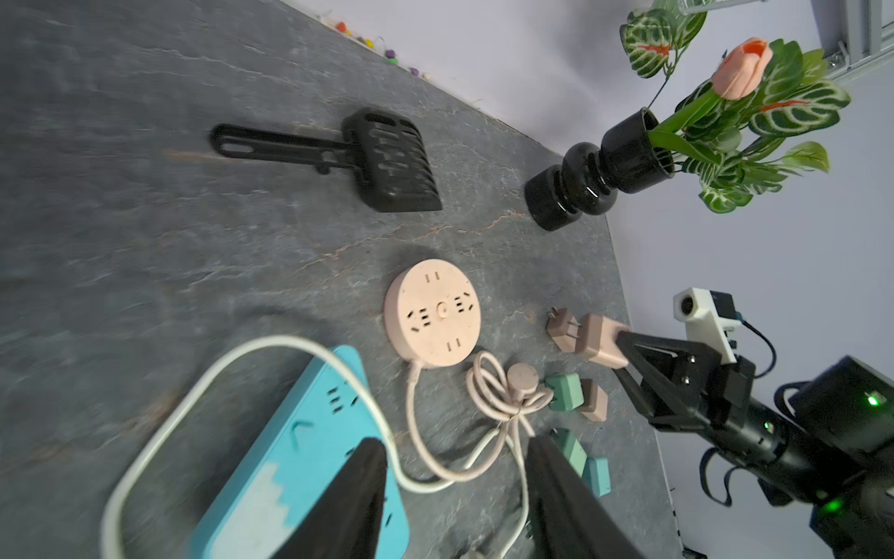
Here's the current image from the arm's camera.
**Left/right offset of the vase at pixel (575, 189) with respect to the end effector? Round it.**
Right by 18cm.

**Give the along-axis distance from the fingertip plane to the vase. Round it.**
About 38cm.

